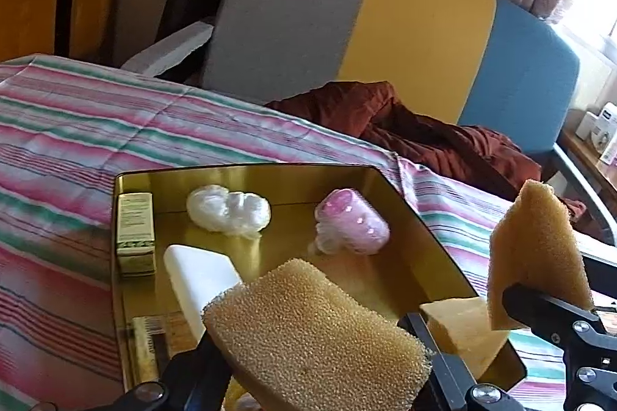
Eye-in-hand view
Question: From the viewpoint of someone looking back toward the camera, is the yellow sponge at (x=533, y=244) on their right or left?
Answer: Left.

Question: Asked to hand over the left-hand one of the two as seen in the picture, which would you give, the pink roll at (x=346, y=219) or the yellow sponge at (x=533, y=244)?
Answer: The pink roll.

Question: Would the pink roll at (x=346, y=219) need a longer hook than the yellow sponge at (x=533, y=244) to pull it in to the camera?
Answer: Yes.

